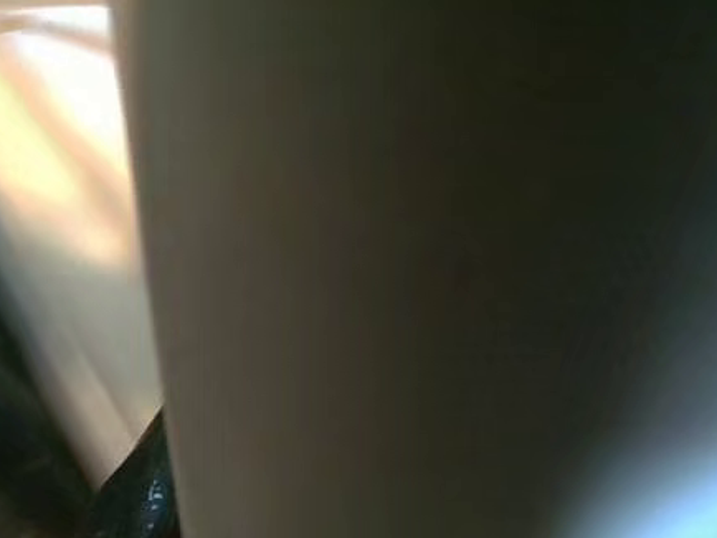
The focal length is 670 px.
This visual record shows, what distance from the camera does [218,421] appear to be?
6.2 cm

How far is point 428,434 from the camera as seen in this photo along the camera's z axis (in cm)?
5.7

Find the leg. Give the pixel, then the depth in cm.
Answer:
[473, 284], 5.2 cm

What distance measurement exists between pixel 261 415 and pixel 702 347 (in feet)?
0.123

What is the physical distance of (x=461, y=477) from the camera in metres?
0.058

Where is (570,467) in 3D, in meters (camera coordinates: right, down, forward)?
(0.018, 0.017, 0.057)

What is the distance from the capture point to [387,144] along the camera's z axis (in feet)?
0.161

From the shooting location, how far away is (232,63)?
50mm

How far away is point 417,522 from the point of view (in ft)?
0.196

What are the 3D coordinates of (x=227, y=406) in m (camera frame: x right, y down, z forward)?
(-0.012, 0.013, 0.061)

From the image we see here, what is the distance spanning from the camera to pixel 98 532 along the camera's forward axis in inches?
2.54

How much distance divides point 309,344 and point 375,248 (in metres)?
0.010

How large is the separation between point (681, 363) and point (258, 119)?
39mm

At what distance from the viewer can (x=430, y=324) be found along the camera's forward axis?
53mm
